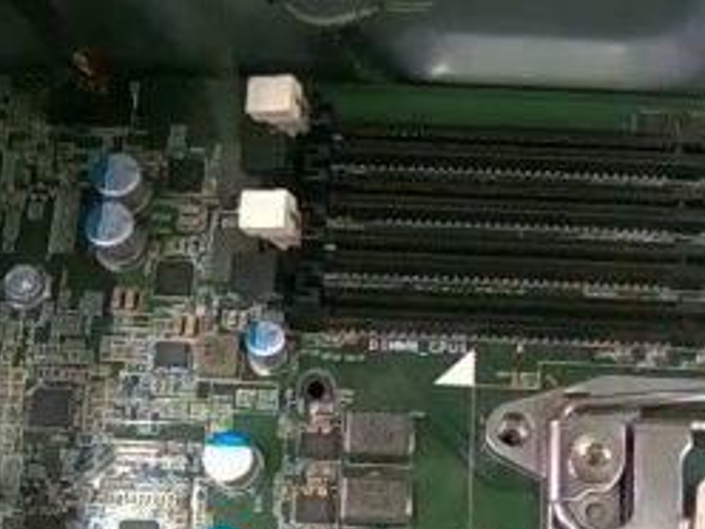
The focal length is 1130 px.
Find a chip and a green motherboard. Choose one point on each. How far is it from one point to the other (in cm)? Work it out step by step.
Chip: pixel (370, 499), depth ≈ 17.3 cm
Green motherboard: pixel (86, 393), depth ≈ 18.4 cm
Difference in the image plane ≈ 5.0 cm
Depth difference = 18.4 − 17.3 = 1.1 cm
Straight-line distance = √(difference in the image plane² + depth difference²) = √(5.0² + 1.1²) = 5.1 cm
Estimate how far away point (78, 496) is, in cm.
18.0
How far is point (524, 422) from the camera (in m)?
0.184
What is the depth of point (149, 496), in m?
0.180
